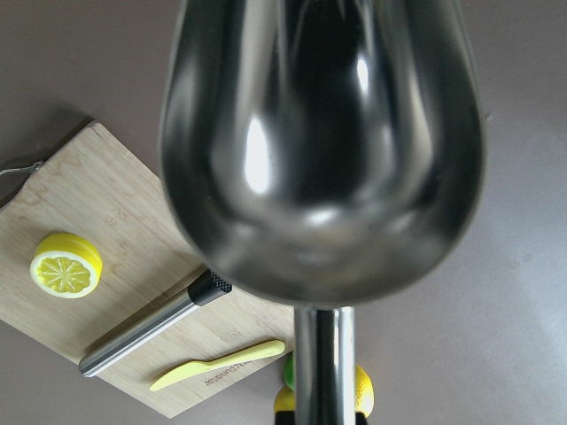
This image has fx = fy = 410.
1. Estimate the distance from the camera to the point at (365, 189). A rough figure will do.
The point at (365, 189) appears at a camera distance of 12 cm.
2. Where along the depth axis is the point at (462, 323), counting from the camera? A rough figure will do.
The point at (462, 323) appears at a camera distance of 51 cm.
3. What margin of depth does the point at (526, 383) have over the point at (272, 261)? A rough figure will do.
The point at (526, 383) sits deeper in the scene than the point at (272, 261), by 47 cm.
